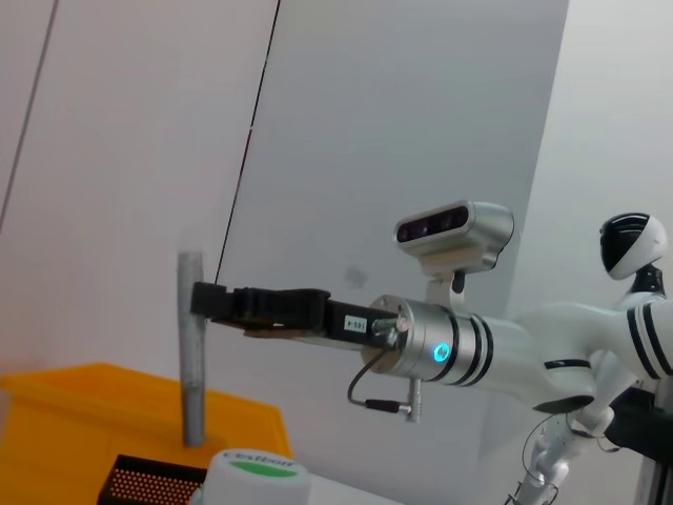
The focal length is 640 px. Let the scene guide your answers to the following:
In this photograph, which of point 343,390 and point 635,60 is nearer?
point 343,390

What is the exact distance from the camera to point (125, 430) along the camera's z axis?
461 mm

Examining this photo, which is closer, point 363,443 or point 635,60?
point 363,443

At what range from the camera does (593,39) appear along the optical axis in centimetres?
217.6

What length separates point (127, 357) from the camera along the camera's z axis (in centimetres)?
72.0

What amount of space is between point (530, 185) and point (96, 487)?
61.8 cm

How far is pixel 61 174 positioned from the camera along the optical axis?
0.559 m

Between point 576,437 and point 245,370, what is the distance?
1.219 m

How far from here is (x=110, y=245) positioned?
64.5 cm

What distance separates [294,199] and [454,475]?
0.415 meters

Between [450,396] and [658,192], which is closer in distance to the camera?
[450,396]

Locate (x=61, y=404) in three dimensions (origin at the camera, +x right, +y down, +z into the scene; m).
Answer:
(-0.194, 0.108, 0.468)

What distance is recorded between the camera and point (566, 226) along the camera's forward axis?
2.215m

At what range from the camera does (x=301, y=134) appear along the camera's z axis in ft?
2.901

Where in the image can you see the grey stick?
(191, 348)

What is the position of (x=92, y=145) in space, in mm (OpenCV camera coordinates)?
(-216, -100, 587)

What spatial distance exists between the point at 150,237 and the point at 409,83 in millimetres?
400

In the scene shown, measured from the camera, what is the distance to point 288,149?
0.886 m
